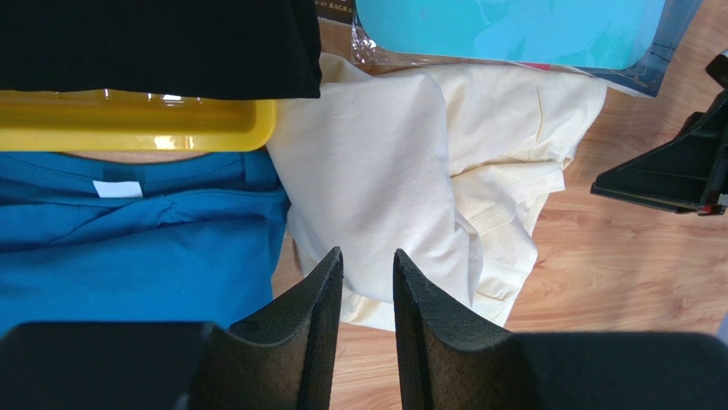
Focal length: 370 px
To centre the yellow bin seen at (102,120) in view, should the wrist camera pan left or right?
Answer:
left
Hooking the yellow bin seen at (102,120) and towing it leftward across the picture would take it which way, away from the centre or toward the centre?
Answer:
away from the centre
